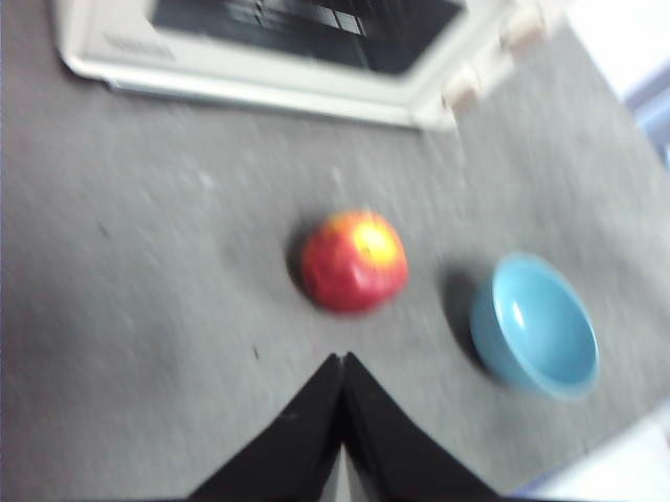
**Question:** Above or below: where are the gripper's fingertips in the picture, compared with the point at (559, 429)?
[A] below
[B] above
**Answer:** [B]

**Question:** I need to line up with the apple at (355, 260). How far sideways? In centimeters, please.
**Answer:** Right by 0.7 centimeters

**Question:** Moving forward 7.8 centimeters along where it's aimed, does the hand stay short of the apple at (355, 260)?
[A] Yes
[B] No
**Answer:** [A]

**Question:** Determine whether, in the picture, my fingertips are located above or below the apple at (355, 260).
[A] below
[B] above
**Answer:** [A]

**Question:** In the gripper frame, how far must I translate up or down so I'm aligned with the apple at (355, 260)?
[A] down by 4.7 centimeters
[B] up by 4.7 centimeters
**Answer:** [A]

